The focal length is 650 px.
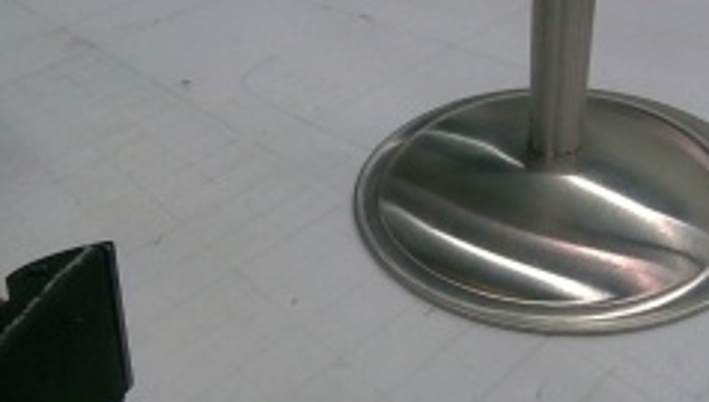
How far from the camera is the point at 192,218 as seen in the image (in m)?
0.257

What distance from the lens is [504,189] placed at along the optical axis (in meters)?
0.233

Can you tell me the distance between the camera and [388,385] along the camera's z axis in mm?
178

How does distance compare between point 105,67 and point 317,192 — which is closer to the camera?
point 317,192

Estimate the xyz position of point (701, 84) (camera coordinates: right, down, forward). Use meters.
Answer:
(0.154, -0.051, 0.288)

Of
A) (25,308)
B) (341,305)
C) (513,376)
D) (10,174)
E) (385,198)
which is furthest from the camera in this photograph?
(10,174)

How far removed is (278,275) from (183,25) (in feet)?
0.907

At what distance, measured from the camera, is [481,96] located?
299 millimetres

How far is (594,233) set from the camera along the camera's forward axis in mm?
210

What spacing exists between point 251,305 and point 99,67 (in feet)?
0.825

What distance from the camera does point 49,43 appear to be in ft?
1.476

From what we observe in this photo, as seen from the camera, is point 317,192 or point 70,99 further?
point 70,99

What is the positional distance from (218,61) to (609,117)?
0.224m

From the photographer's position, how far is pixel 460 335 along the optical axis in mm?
191

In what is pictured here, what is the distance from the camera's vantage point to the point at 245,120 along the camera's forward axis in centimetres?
31.8

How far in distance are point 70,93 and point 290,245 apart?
8.26 inches

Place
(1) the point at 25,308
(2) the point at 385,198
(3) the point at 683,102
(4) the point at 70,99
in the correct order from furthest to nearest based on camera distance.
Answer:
(4) the point at 70,99 → (3) the point at 683,102 → (2) the point at 385,198 → (1) the point at 25,308

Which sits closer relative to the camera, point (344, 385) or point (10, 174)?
point (344, 385)

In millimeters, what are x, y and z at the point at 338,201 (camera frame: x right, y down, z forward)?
(-6, 0, 254)

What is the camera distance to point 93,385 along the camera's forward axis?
3.18 inches

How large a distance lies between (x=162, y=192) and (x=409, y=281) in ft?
0.405

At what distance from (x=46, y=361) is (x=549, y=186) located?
0.626 feet

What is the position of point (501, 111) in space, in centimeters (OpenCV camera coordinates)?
(6.3, -3.8, 27.8)
